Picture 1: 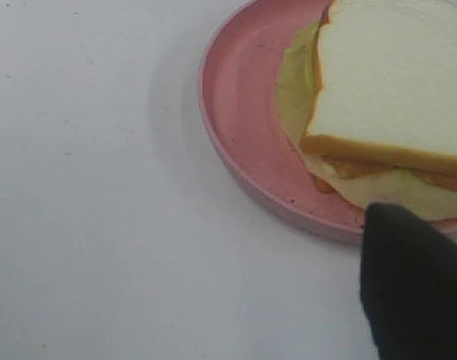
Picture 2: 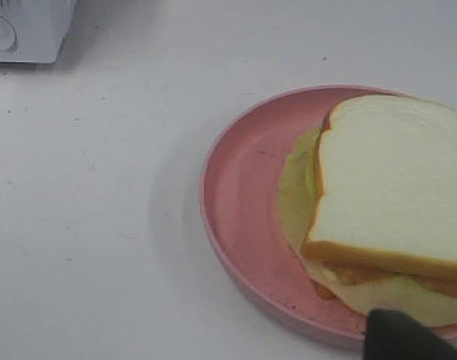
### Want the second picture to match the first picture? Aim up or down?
down

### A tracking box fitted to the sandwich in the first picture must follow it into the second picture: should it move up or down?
down

